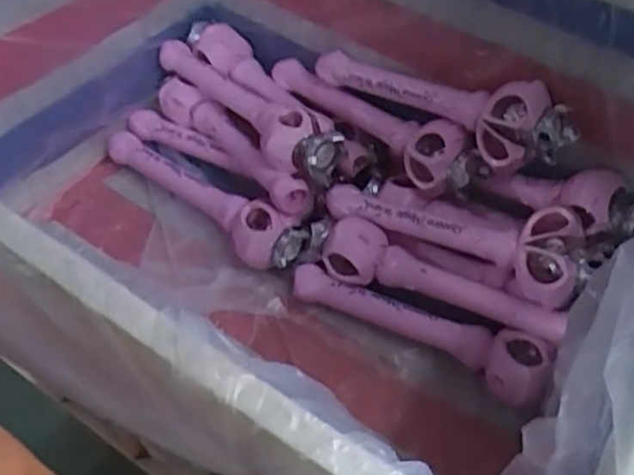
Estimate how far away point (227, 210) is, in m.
0.922
